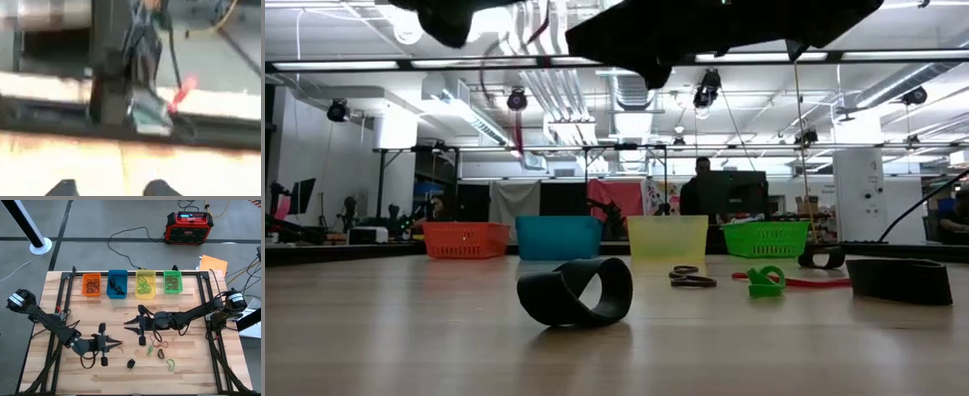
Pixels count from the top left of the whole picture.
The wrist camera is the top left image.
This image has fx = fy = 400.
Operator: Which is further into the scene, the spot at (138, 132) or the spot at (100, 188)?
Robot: The spot at (138, 132)
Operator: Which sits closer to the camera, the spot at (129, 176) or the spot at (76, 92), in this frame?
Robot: The spot at (129, 176)
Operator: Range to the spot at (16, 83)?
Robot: Around 62.3 centimetres
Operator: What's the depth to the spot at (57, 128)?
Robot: Around 51.1 centimetres
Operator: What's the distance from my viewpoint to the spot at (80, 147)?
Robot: Around 50.3 centimetres
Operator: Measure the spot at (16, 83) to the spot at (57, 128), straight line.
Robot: Around 15.4 centimetres
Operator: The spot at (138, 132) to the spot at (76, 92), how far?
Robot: Around 13.9 centimetres
